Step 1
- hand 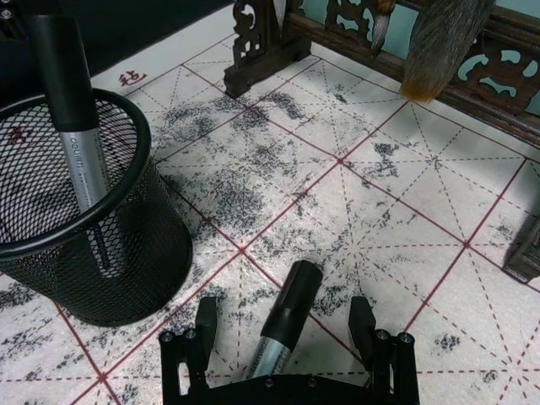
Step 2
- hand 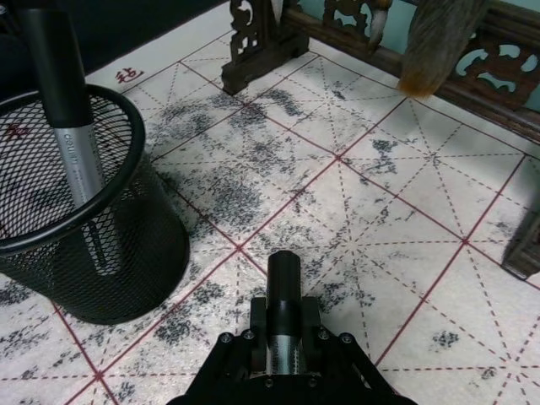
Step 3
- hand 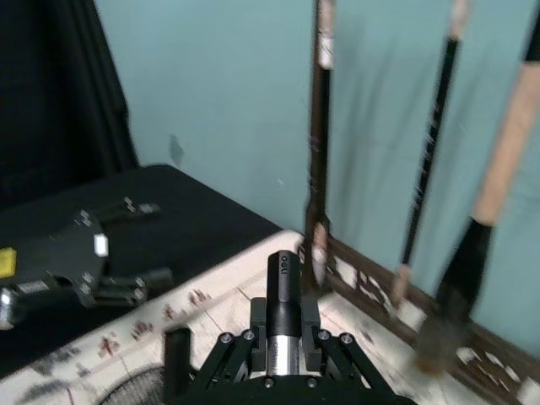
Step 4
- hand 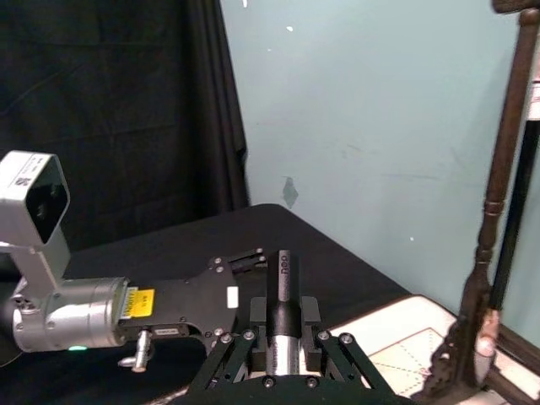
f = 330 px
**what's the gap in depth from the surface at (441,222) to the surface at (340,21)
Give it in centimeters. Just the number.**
7.2

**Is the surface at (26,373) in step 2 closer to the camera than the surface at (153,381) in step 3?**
yes

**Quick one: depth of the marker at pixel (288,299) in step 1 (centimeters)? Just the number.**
17.2

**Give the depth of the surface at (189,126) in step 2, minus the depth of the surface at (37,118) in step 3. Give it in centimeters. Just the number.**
-52.7

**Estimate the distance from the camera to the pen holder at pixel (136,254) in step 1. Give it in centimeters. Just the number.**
14.8

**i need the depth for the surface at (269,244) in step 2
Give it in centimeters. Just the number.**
20.6

